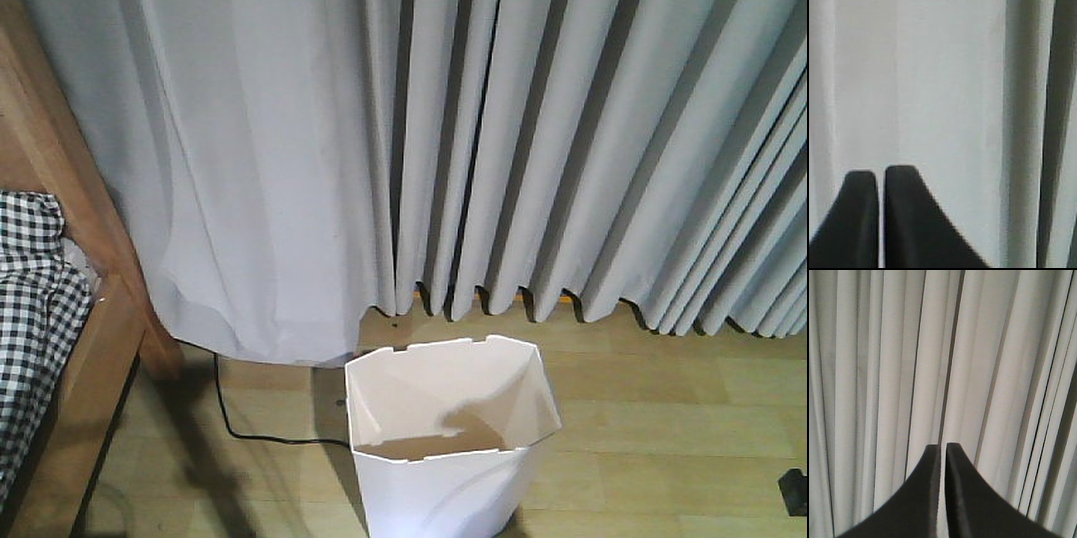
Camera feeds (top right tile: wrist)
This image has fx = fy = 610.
> So which is further, the point at 1029,117 or the point at 894,175?
[a] the point at 1029,117 [b] the point at 894,175
a
> Report the depth value at the point at 1076,76.
[a] 1993 mm [b] 917 mm
b
> How far into the scene is the point at 860,94, counting from the camera?
[a] 176 mm [b] 84 mm [c] 779 mm [d] 371 mm
c
> How far is the point at 924,113 from where the picture was taken?
[a] 475 mm [b] 826 mm
b
